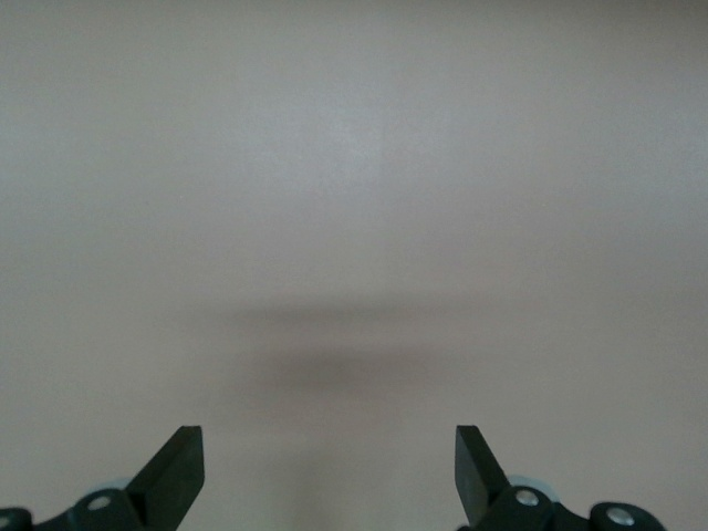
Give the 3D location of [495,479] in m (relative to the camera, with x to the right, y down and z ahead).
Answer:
(0.037, 0.056, 0.114)

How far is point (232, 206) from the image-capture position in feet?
1.88

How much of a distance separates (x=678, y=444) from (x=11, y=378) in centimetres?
97.3

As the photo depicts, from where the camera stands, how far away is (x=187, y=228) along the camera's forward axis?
1.887 feet

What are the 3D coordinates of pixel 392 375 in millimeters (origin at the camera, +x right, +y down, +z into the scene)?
(49, 150, 610)

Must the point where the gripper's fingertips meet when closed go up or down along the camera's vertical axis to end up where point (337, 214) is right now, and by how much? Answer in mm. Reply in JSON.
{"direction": "up", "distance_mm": 138}

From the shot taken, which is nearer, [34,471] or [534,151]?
[534,151]

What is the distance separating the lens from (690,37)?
54.9 cm

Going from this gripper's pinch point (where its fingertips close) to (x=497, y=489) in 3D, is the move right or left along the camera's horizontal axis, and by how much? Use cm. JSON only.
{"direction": "right", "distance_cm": 4.8}

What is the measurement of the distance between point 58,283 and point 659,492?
92.7 cm

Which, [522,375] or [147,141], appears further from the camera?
[522,375]

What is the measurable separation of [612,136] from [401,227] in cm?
30.6

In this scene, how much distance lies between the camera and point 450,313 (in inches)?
23.55

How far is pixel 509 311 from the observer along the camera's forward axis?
59.9cm

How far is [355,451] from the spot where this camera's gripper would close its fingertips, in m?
0.50

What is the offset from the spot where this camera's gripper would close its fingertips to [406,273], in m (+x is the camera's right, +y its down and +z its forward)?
(0.078, -0.057, 0.425)

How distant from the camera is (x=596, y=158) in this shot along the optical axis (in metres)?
0.57

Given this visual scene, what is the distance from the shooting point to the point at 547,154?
0.57 meters

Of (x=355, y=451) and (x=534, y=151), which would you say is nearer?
(x=534, y=151)

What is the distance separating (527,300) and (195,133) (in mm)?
502

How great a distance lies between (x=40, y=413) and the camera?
609mm

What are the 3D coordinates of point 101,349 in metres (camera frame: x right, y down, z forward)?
(-0.360, 0.110, 0.597)

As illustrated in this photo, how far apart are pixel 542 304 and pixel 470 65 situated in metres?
0.34

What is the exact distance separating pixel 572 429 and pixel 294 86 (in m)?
0.62

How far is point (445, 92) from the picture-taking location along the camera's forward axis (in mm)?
555
